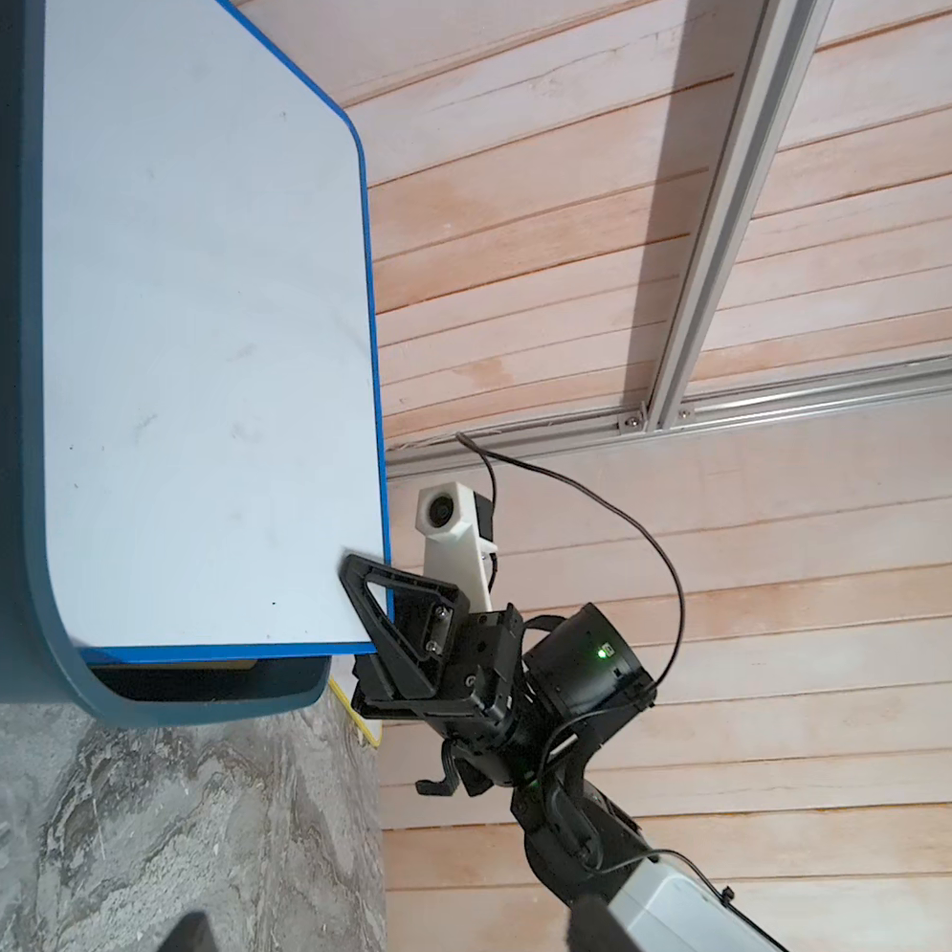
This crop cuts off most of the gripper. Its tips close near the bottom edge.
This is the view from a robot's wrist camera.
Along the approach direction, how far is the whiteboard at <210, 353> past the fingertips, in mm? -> Around 203 millimetres
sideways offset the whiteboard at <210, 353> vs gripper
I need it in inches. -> Left 2.9 inches
